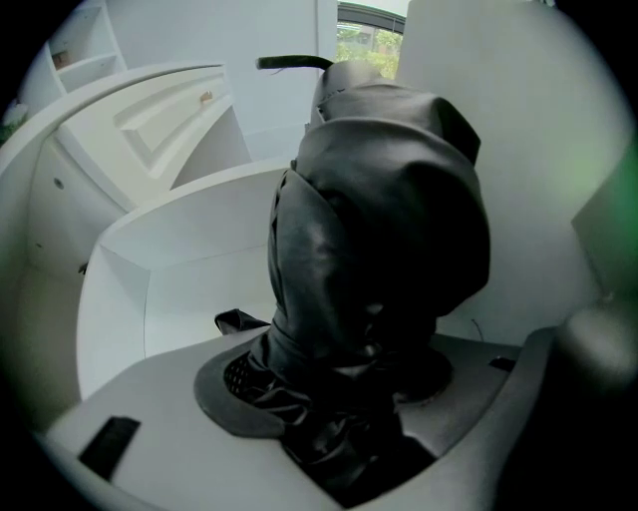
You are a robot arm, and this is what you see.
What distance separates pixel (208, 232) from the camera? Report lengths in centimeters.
10.1 centimeters.
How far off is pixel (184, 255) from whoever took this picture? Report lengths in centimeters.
11.2 centimeters.
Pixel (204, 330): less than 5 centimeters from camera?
No.
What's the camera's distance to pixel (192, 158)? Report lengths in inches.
7.4 inches.
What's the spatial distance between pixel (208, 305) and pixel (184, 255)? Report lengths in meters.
0.053 meters.
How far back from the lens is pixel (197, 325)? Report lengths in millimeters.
102 millimeters.
